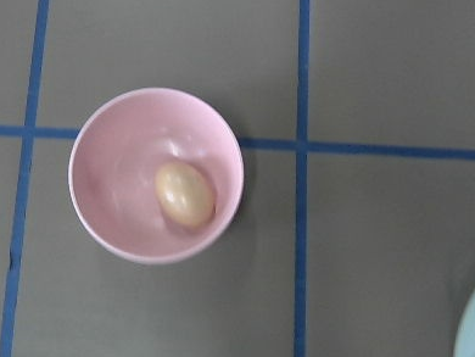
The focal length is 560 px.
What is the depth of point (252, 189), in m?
0.488
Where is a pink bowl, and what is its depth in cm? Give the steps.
Location: (145, 128)
Endpoints: (155, 88), (155, 263)
Size in pixels = 263 - 88 = 175 px
Actual size ~ 13.7 cm
Depth = focal length * actual size / size in pixels = 560 * 13.7 / 175 = 43.8 cm
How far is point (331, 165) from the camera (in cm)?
49.3
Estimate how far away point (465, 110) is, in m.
0.503
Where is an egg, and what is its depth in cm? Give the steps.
Location: (183, 190)
Endpoints: (169, 163), (200, 225)
Size in pixels = sqrt((200 - 169)**2 + (225 - 163)**2) = 69 px
Actual size ~ 5.9 cm
Depth = focal length * actual size / size in pixels = 560 * 5.9 / 69 = 47.9 cm
